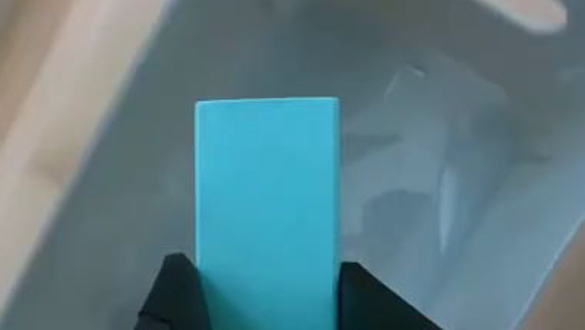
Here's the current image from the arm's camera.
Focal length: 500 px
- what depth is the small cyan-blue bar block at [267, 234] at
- Estimated at 9.9 cm.
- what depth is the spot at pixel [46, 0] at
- Estimated at 21.4 cm.
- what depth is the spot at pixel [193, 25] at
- Estimated at 16.6 cm.
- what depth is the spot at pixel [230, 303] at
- Estimated at 9.9 cm.
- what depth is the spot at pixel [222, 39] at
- Estimated at 20.0 cm.
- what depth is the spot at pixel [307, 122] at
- Estimated at 10.0 cm.
